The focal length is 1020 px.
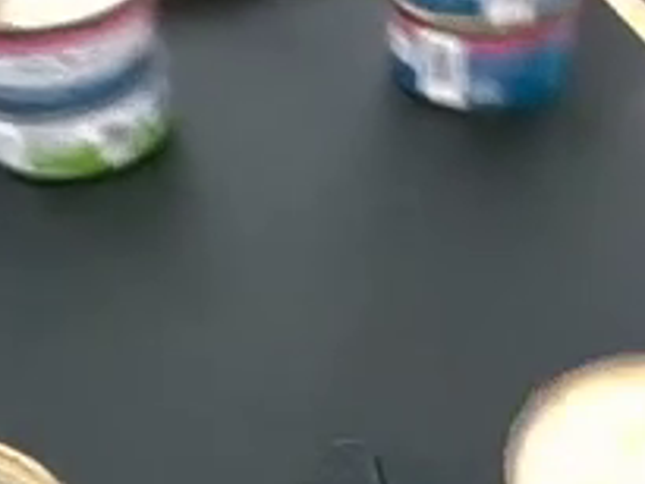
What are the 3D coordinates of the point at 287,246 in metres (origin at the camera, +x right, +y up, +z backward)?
(-0.014, -0.002, -0.400)

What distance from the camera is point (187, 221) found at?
414 mm

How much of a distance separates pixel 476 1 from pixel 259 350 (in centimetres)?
17.6

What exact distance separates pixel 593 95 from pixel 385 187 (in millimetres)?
113

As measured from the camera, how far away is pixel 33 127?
419 millimetres

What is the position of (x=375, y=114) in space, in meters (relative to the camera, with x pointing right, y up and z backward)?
(0.023, 0.056, -0.467)

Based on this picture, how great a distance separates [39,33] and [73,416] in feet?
0.502

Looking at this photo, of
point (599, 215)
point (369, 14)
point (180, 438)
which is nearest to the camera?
point (180, 438)

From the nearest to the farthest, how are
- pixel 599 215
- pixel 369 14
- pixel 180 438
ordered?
1. pixel 180 438
2. pixel 599 215
3. pixel 369 14

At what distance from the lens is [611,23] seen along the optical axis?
1.702 ft

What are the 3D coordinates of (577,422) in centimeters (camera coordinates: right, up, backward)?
(6.7, -4.8, -27.1)

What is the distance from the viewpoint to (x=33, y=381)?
35.0 cm

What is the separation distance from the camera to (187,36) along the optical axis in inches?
20.91

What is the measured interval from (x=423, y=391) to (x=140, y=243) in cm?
13.4

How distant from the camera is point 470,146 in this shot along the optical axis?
0.444 meters

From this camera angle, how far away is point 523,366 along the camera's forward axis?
0.345m

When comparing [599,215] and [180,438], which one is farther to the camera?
[599,215]

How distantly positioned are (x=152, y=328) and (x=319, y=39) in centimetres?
21.1

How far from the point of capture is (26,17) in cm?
40.1

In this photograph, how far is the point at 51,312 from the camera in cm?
37.8

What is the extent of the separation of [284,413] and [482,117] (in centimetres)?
18.8
